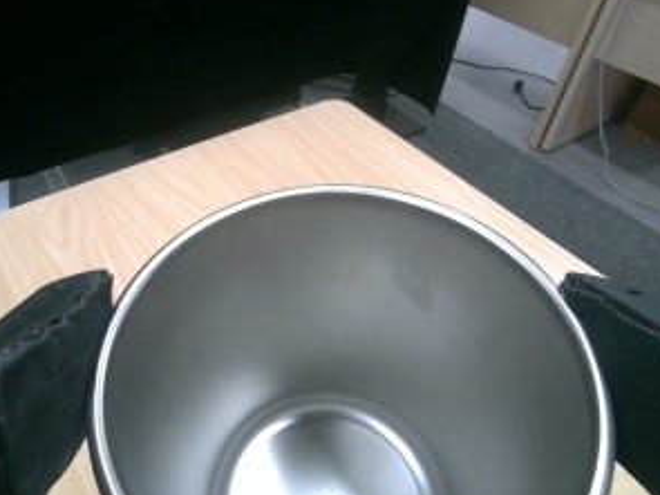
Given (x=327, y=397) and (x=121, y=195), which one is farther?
(x=121, y=195)

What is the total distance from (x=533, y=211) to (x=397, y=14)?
0.680m

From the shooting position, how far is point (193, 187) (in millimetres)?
462

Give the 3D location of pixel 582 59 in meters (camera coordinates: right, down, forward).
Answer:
(0.727, -0.544, 1.485)

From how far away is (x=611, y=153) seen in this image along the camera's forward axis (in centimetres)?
171.9

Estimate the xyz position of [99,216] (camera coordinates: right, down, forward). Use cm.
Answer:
(-21.0, -2.9, 42.5)

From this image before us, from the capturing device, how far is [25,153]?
0.765 meters

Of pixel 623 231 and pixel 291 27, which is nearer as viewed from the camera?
pixel 291 27

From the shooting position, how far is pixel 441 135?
5.653 ft

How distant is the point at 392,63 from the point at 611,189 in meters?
0.778

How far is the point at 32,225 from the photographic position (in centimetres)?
41.1

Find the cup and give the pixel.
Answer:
[350,357]

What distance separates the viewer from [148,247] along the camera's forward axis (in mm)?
403

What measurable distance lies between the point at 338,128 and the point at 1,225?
0.354 m

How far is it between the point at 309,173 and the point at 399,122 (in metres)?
1.342

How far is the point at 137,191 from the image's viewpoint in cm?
45.3

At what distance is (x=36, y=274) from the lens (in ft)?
1.223

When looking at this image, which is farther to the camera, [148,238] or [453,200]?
[453,200]
